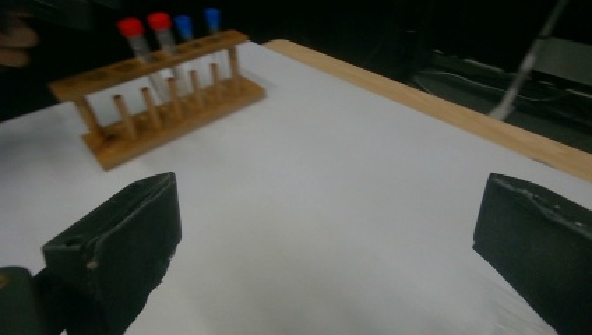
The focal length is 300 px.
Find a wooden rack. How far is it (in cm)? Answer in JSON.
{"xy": [117, 141], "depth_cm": 36.0}
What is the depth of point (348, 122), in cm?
41.7
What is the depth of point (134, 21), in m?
0.324
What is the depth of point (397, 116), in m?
0.427
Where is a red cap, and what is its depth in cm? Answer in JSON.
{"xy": [159, 18], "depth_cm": 33.9}
